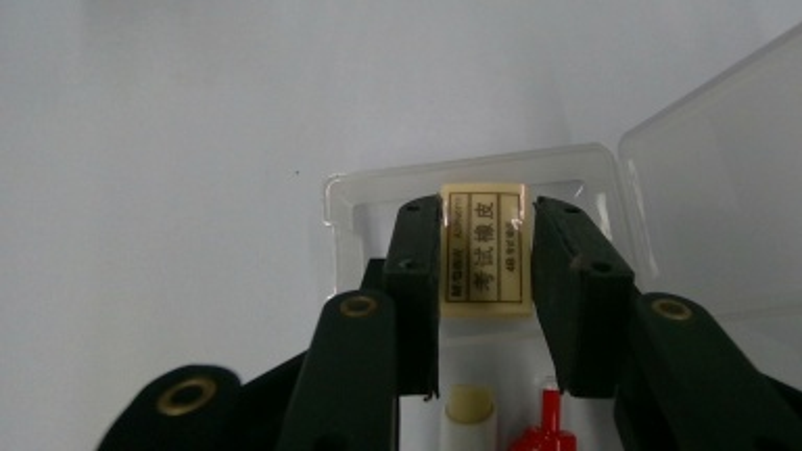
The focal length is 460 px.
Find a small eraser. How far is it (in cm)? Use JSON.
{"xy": [487, 226], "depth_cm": 9.2}
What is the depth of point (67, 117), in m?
0.15
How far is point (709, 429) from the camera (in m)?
0.05
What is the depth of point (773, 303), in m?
0.12
